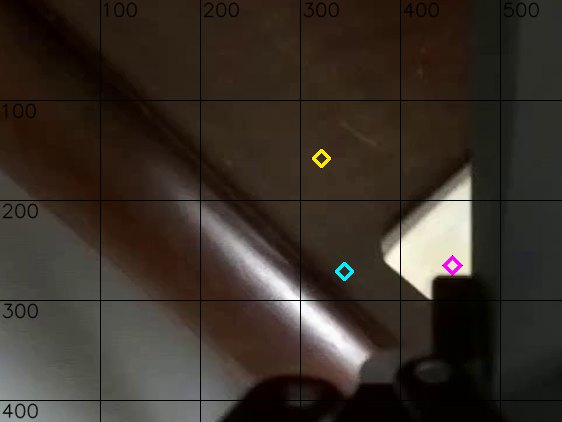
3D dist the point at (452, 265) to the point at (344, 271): 0.04 m.
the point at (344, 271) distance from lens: 0.30 m.
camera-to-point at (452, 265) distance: 0.29 m.
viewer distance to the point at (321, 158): 0.28 m.
